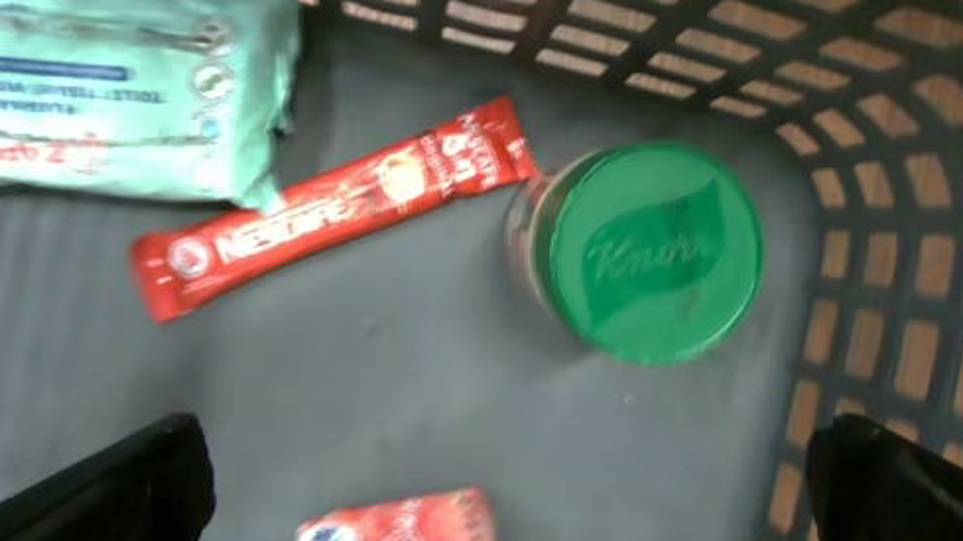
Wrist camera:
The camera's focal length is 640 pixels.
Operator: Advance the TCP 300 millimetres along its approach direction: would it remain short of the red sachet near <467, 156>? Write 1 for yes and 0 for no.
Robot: 0
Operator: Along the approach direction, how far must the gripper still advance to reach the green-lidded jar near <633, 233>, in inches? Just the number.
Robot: 3.6
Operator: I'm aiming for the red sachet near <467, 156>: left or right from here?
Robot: left
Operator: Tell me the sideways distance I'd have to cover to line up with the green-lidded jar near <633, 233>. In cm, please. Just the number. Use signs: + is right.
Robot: 3.3
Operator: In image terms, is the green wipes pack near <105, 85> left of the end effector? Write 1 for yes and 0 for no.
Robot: 1
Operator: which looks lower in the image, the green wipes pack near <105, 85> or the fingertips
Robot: the fingertips
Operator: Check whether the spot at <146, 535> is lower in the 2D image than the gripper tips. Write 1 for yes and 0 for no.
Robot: 1
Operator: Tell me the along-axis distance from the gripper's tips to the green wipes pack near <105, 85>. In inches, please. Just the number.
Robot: 5.3
